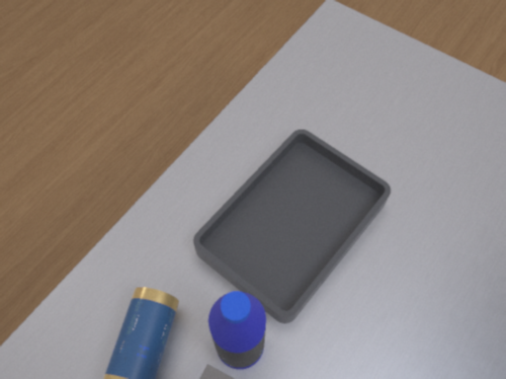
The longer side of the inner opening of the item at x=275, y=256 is 24 cm.
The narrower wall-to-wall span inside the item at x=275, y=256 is 16 cm.
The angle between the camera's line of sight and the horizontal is 61°.
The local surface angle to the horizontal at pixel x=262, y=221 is 0°.
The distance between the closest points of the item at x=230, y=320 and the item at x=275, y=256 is 2 cm.
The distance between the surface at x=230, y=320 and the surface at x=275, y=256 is 23 cm.
